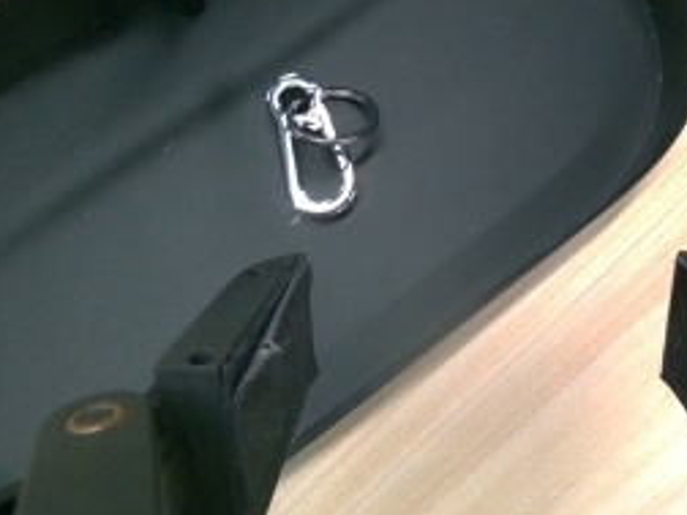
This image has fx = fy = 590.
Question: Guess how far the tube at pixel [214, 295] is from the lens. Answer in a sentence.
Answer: There isn't a tube in this view.

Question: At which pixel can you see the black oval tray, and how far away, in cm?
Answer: [61, 203], 20.1 cm

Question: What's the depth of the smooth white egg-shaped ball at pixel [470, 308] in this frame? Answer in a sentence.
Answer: I can't answer that: there isn't a smooth white egg-shaped ball in the photo.

